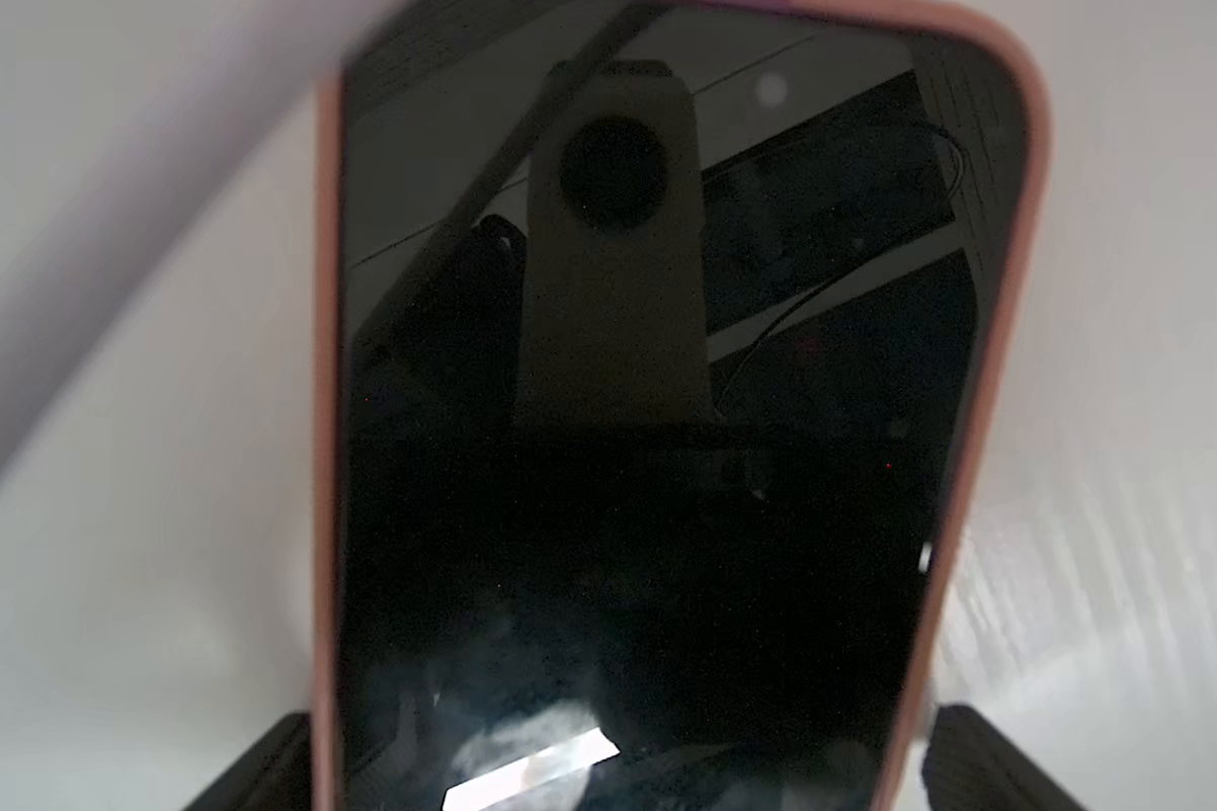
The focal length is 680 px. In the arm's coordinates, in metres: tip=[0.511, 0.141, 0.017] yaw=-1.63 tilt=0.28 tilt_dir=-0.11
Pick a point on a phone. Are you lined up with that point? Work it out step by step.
Phone: pixel (680, 192)
Going straight down, the gripper lands at: (639, 755)
Error right in the image ≈ 0.005 m
Error up in the image ≈ 0.071 m
Image right, in the arm's axes = (cos(yaw), sin(yaw)) = (cos(-1.63), sin(-1.63)) = (-0.059, -0.998)
Image up, in the arm's axes = (-sin(yaw), cos(yaw)) = (0.998, -0.059)
Move = error right · image right + error up · image up = 0.005 · (-0.059, -0.998) + 0.071 · (0.998, -0.059) = (0.071, -0.009) m
New position = tip + move = (0.511, 0.141) + (0.071, -0.009) = (0.582, 0.132) m
Length of the move = √(0.071² + (-0.009)²) = 0.072 m
Lined up (within 0.02 m)? 0.072 ≥ 0.02, so no
